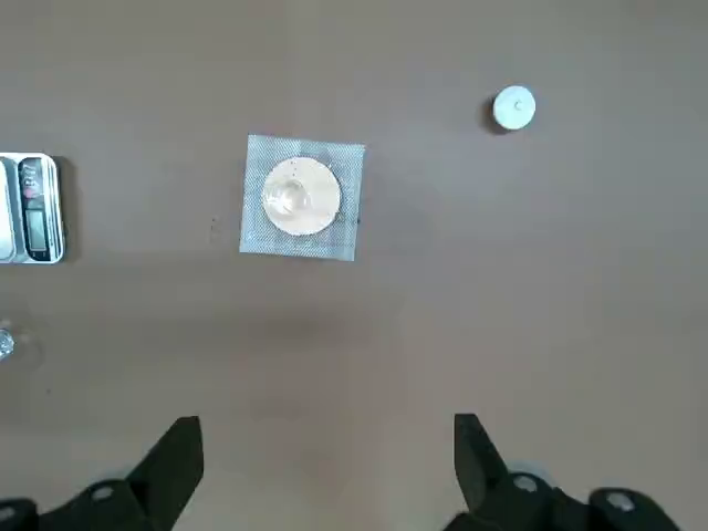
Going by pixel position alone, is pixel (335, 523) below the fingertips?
Yes

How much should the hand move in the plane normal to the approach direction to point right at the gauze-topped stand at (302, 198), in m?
Left 0.049 meters, then up 0.092 meters

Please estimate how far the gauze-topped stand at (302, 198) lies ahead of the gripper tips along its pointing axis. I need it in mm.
315 millimeters

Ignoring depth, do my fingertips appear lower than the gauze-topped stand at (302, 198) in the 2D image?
Yes

